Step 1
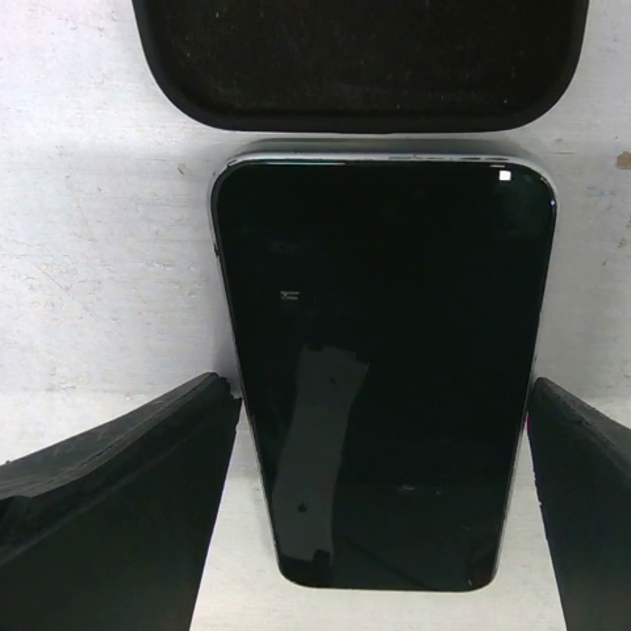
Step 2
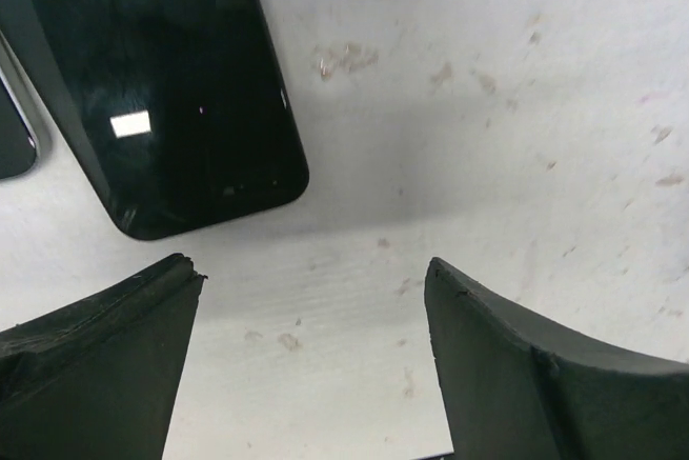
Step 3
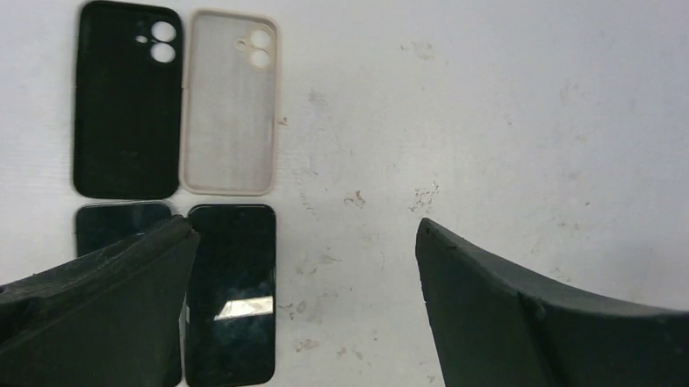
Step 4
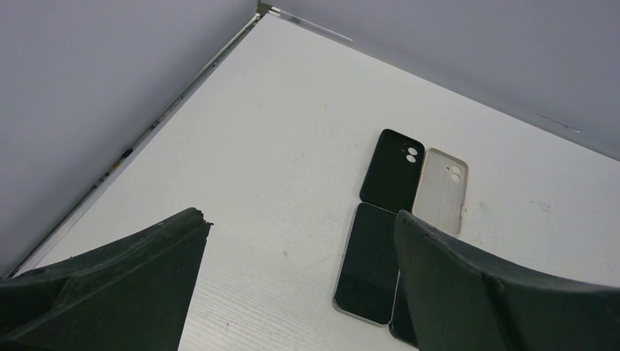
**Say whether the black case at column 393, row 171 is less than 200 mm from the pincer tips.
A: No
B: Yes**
A

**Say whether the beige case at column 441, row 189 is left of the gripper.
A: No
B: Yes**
A

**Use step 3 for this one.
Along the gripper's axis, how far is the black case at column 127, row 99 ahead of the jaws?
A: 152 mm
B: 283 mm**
A

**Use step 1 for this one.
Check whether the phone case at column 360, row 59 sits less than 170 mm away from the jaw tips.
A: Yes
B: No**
A

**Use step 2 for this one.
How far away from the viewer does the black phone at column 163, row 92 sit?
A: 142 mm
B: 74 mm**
A

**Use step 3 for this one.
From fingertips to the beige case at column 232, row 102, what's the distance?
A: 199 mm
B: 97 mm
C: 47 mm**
A

